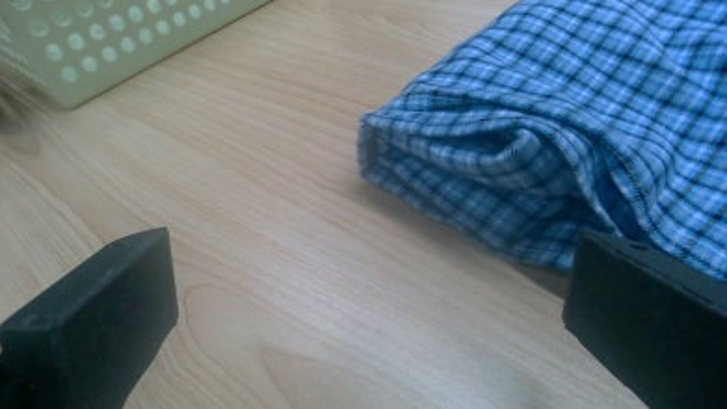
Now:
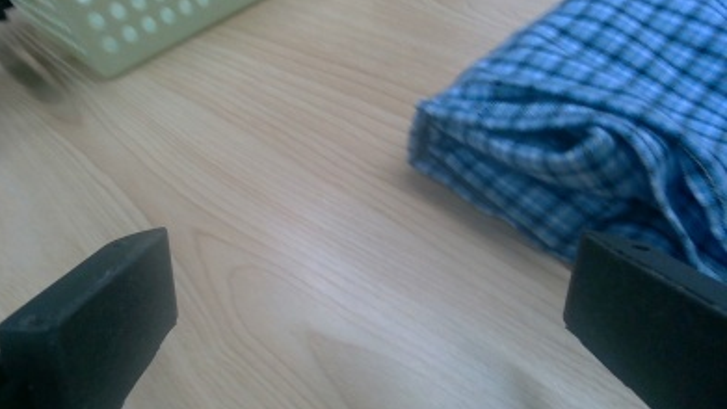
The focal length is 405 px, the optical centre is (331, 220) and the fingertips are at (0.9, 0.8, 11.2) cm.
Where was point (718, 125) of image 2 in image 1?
[644, 124]
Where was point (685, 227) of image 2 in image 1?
[614, 220]
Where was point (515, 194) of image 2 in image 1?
[460, 198]
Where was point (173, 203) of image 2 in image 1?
[130, 227]
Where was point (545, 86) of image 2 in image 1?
[478, 93]
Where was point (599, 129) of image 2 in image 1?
[524, 130]
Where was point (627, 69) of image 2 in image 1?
[559, 76]
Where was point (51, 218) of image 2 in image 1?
[4, 248]
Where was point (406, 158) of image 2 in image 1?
[358, 171]
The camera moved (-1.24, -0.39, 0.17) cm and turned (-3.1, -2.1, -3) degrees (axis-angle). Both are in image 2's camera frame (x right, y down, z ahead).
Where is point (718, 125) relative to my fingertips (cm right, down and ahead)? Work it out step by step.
Match in image 1: (644, 124)
Lens distortion: small
Corrected for the turn = (644, 124) rotated by (3.1, 2.1, 3) degrees = (678, 115)
Shift in x = 678 - 718 = -40 px
Pixels from centre = 678 - 331 = 347 px
Depth = (focal length * move right - pixels from centre * move ahead) / shift = (405 * (-1.24) - 347 * 0.17) / (-40) = (-502.2 - 58.99) / (-40) = -561.19 / (-40) = 14.0 cm
Right of the camera = (x - centre x) * depth / focal length = (718 - 331) * 14.0 / 405 = 13.4 cm
Down from the camera = (y - centre y) * depth / focal length = (125 - 220) * 14.0 / 405 = -3.3 cm
Offset = (right, down, depth) - fingertips = (13.4, -3.3, 14.0) - (0.9, 0.8, 11.2) = (12.5, -4.1, 2.8) cm
Would the fingertips close on that exact spot? no
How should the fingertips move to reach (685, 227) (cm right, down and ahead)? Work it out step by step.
Match in image 1: (614, 220)
Lens distortion: small
Corrected for the turn = (614, 220) rotated by (3.1, 2.1, 3) degrees = (637, 213)
Shift in x = 637 - 685 = -48 px
Pixels from centre = 637 - 331 = 306 px
Depth = (focal length * move right - pixels from centre * move ahead) / shift = (405 * (-1.24) - 306 * 0.17) / (-48) = (-502.2 - 52.02) / (-48) = -554.22 / (-48) = 11.5 cm
Right of the camera = (x - centre x) * depth / focal length = (685 - 331) * 11.5 / 405 = 10.1 cm
Down from the camera = (y - centre y) * depth / focal length = (227 - 220) * 11.5 / 405 = 0.2 cm
Offset = (right, down, depth) - fingertips = (10.1, 0.2, 11.5) - (0.9, 0.8, 11.2) = (9.2, -0.6, 0.3) cm
Would the fingertips close on that exact spot? no
